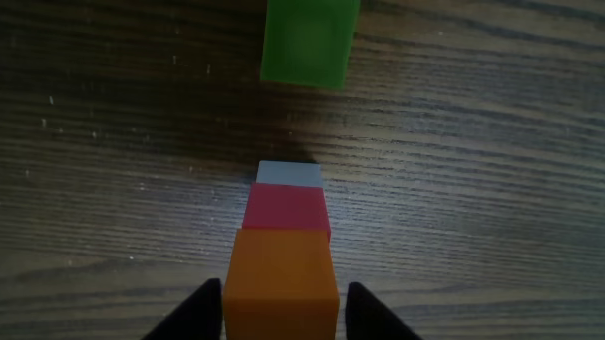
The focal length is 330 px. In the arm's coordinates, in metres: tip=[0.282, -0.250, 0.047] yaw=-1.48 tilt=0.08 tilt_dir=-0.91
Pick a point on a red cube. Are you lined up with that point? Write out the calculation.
Red cube: at (287, 209)
Going straight down, the gripper lands at: (280, 300)
Offset right in the image: about 0.002 m
Offset up in the image: about 0.021 m
Image right, in the arm's axes = (cos(yaw), sin(yaw)) = (cos(-1.48), sin(-1.48)) = (0.091, -0.996)
Image up, in the arm's axes = (-sin(yaw), cos(yaw)) = (0.996, 0.091)
Move = offset right * image right + offset up * image up = 0.002 * (0.091, -0.996) + 0.021 * (0.996, 0.091) = (0.021, 0.000) m
Target = tip + move = (0.282, -0.250) + (0.021, 0.000) = (0.303, -0.250) m
Distance to move = sqrt(0.021^2 + 0.000^2) = 0.021 m
Lined up (within 0.02 m)? 0.021 >= 0.02, so no
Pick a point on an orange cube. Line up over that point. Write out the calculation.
Orange cube: at (281, 310)
Going straight down, the gripper lands at: (280, 300)
Offset right in the image: about 0.000 m
Offset up in the image: about 0.014 m (as if seen from straight overhead; perspective puts the point's pixel below the landing spot)
Image right, in the arm's axes = (cos(yaw), sin(yaw)) = (cos(-1.48), sin(-1.48)) = (0.091, -0.996)
Image up, in the arm's axes = (-sin(yaw), cos(yaw)) = (0.996, 0.091)
Move = offset right * image right + offset up * image up = 0.000 * (0.091, -0.996) + 0.014 * (0.996, 0.091) = (0.014, 0.001) m
Target = tip + move = (0.282, -0.250) + (0.014, 0.001) = (0.296, -0.249) m
Distance to move = sqrt(0.014^2 + 0.001^2) = 0.014 m
Lined up before moving (within 0.02 m)? 0.014 < 0.02, so yes
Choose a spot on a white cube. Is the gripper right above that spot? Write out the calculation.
White cube: at (289, 174)
Going straight down, the gripper lands at: (280, 300)
Offset right in the image: about 0.004 m
Offset up in the image: about 0.022 m
Image right, in the arm's axes = (cos(yaw), sin(yaw)) = (cos(-1.48), sin(-1.48)) = (0.091, -0.996)
Image up, in the arm's axes = (-sin(yaw), cos(yaw)) = (0.996, 0.091)
Move = offset right * image right + offset up * image up = 0.004 * (0.091, -0.996) + 0.022 * (0.996, 0.091) = (0.022, -0.002) m
Target = tip + move = (0.282, -0.250) + (0.022, -0.002) = (0.304, -0.252) m
Distance to move = sqrt(0.022^2 + (-0.002)^2) = 0.022 m
Lined up (within 0.02 m)? 0.022 >= 0.02, so no
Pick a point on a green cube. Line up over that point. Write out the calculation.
Green cube: at (308, 40)
Going straight down, the gripper lands at: (280, 300)
Offset right in the image: about 0.009 m
Offset up in the image: about 0.070 m
Image right, in the arm's axes = (cos(yaw), sin(yaw)) = (cos(-1.48), sin(-1.48)) = (0.091, -0.996)
Image up, in the arm's axes = (-sin(yaw), cos(yaw)) = (0.996, 0.091)
Move = offset right * image right + offset up * image up = 0.009 * (0.091, -0.996) + 0.070 * (0.996, 0.091) = (0.071, -0.003) m
Target = tip + move = (0.282, -0.250) + (0.071, -0.003) = (0.353, -0.253) m
Distance to move = sqrt(0.071^2 + (-0.003)^2) = 0.071 m
Lined up before moving (within 0.02 m)? 0.071 >= 0.02, so no
